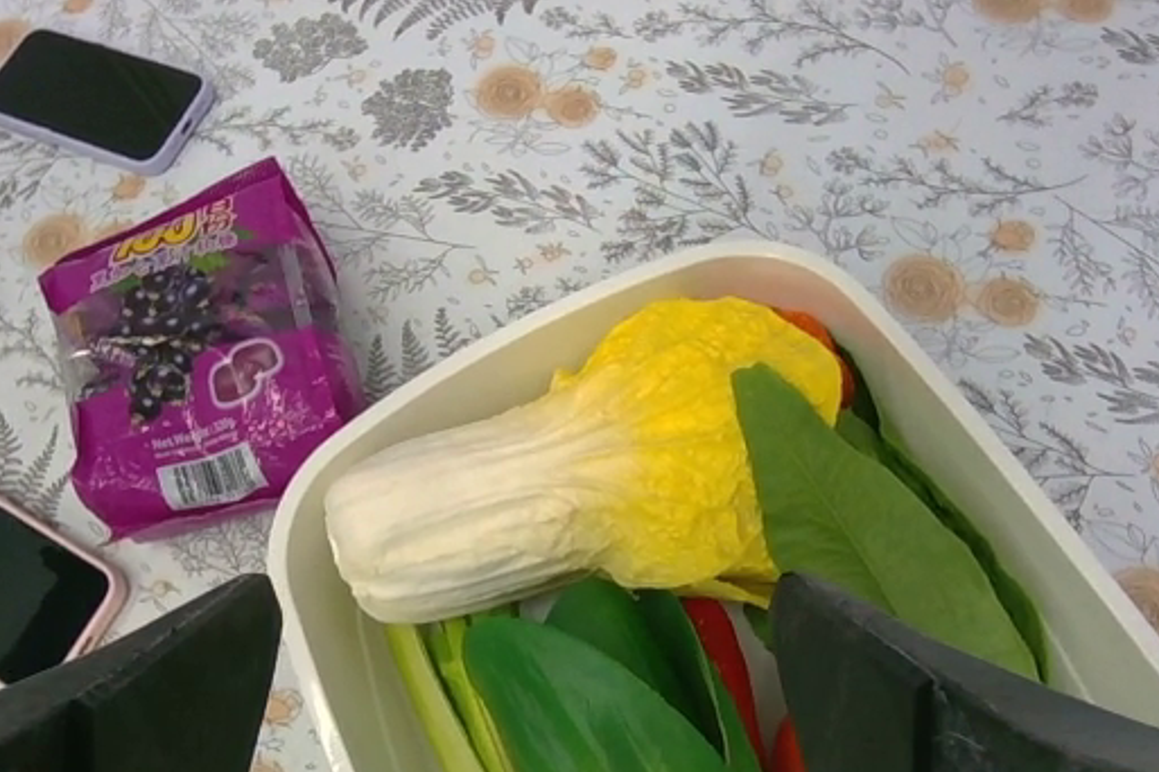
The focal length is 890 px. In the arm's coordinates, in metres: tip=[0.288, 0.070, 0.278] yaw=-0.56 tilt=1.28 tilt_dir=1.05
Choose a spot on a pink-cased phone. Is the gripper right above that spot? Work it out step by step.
Pink-cased phone: pixel (109, 608)
Spot straight below the gripper: (584, 732)
Error right in the image ~ -0.238 m
Error up in the image ~ 0.075 m
Image right, in the arm's axes = (cos(yaw), sin(yaw)) = (cos(-0.56), sin(-0.56)) = (0.847, -0.531)
Image up, in the arm's axes = (-sin(yaw), cos(yaw)) = (0.531, 0.847)
Move = error right * image right + error up * image up = -0.238 * (0.847, -0.531) + 0.075 * (0.531, 0.847) = (-0.162, 0.190) m
Goal = tip + move = (0.288, 0.070) + (-0.162, 0.190) = (0.126, 0.260) m
Distance to move = sqrt((-0.162)**2 + 0.190**2) = 0.250 m
Lined up (within 0.02 m)? 0.250 >= 0.02, so no
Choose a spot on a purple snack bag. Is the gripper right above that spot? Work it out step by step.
Purple snack bag: pixel (206, 355)
Spot straight below the gripper: (584, 732)
Error right in the image ~ -0.168 m
Error up in the image ~ 0.171 m
Image right, in the arm's axes = (cos(yaw), sin(yaw)) = (cos(-0.56), sin(-0.56)) = (0.847, -0.531)
Image up, in the arm's axes = (-sin(yaw), cos(yaw)) = (0.531, 0.847)
Move = error right * image right + error up * image up = -0.168 * (0.847, -0.531) + 0.171 * (0.531, 0.847) = (-0.051, 0.234) m
Goal = tip + move = (0.288, 0.070) + (-0.051, 0.234) = (0.237, 0.304) m
Distance to move = sqrt((-0.051)**2 + 0.234**2) = 0.239 m
Lined up (within 0.02 m)? 0.239 >= 0.02, so no
